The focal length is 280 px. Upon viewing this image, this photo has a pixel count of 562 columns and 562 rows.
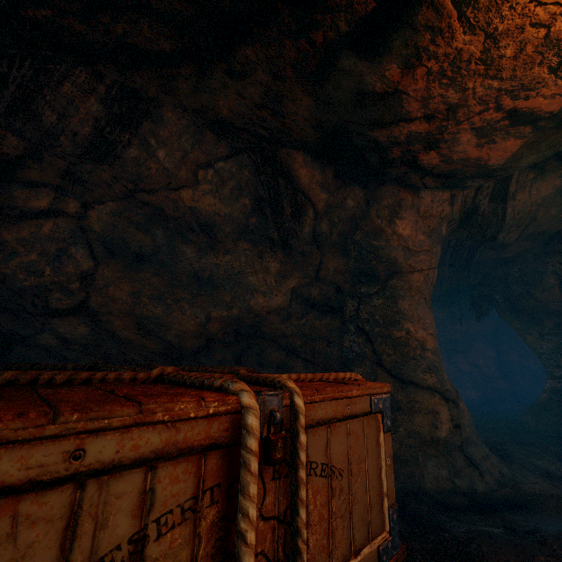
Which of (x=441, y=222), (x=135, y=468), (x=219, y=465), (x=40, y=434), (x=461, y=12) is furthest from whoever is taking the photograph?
(x=441, y=222)

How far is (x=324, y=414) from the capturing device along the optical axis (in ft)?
4.20

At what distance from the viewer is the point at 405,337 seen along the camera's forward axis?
4887 millimetres

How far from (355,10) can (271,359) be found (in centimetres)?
525

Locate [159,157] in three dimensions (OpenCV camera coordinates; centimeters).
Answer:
(-180, -182, 415)

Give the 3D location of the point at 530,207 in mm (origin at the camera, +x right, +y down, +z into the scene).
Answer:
(4886, -1434, 5496)

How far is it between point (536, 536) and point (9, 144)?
24.3 ft

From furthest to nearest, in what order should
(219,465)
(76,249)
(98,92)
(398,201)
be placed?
(398,201) → (76,249) → (98,92) → (219,465)

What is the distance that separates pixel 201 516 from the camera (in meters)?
0.84

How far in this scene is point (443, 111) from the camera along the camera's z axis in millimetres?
3385

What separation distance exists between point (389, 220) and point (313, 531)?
4.94 meters

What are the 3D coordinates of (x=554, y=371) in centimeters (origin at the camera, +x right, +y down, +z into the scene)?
(793, 264, 815)

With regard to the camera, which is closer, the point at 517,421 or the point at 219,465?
the point at 219,465

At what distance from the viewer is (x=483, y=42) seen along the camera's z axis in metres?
2.57

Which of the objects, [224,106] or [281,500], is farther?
[224,106]

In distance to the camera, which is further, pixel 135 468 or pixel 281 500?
pixel 281 500

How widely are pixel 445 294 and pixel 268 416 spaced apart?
566 inches

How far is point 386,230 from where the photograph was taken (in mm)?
5227

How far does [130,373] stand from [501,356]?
58.7 ft

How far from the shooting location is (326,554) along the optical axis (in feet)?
3.84

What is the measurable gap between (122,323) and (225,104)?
344cm

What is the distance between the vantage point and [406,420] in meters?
4.61

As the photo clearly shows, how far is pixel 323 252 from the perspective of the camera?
5.75 m
